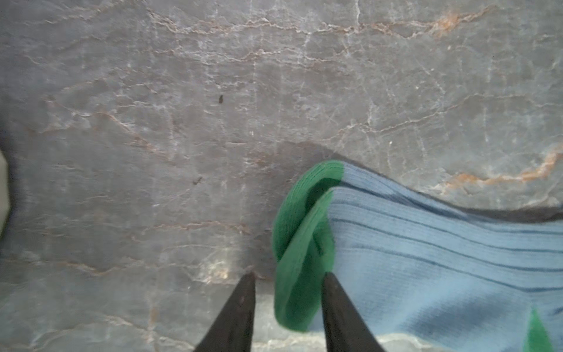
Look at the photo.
How far does the arm still need to advance before the fingertips are even with the sock at pixel (446, 275)? Tell me briefly. 2.1 cm from the fingertips.
Is the gripper lined up with the sock at pixel (446, 275) to within 5 cm? no
